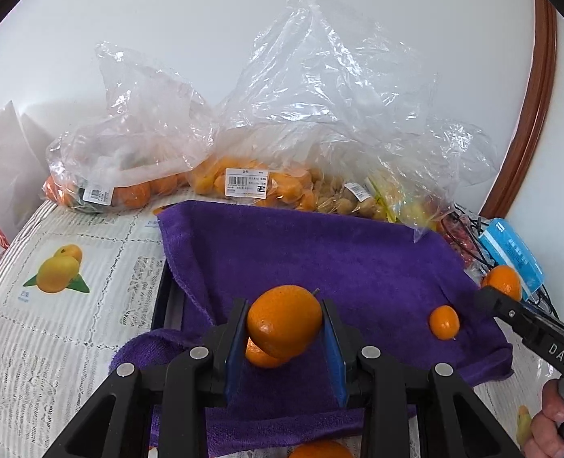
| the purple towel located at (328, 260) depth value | 26 cm |
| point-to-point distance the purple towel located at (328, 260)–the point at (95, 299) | 23 cm |
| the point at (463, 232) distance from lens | 33 cm |
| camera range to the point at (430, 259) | 29 cm |
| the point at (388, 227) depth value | 29 cm |
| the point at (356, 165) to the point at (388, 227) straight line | 9 cm |
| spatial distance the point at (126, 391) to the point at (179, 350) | 8 cm |
